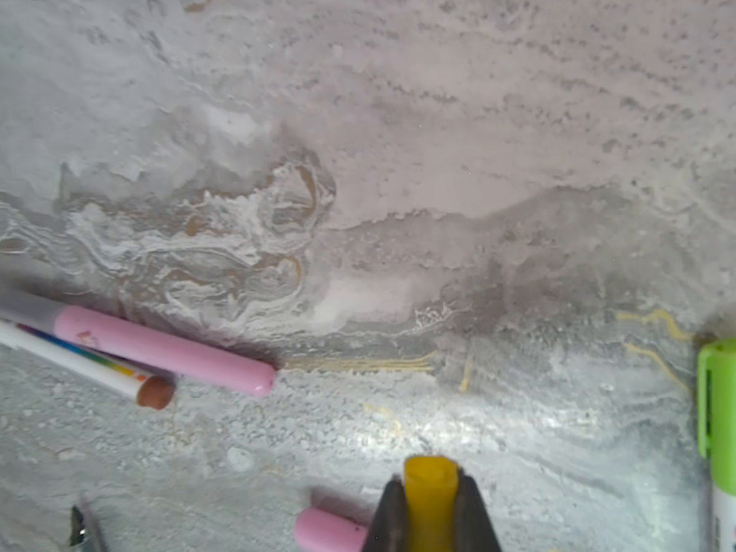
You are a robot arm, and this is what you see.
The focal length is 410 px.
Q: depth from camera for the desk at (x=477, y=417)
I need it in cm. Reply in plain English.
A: The depth of the desk at (x=477, y=417) is 13.3 centimeters.
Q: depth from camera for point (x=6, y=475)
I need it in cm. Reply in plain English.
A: The depth of point (x=6, y=475) is 21.5 centimeters.
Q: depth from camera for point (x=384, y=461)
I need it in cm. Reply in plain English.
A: The depth of point (x=384, y=461) is 14.9 centimeters.
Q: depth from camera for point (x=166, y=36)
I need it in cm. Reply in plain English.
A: The depth of point (x=166, y=36) is 13.5 centimeters.
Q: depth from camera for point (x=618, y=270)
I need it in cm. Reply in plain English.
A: The depth of point (x=618, y=270) is 10.8 centimeters.
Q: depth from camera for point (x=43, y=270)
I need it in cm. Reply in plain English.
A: The depth of point (x=43, y=270) is 17.5 centimeters.
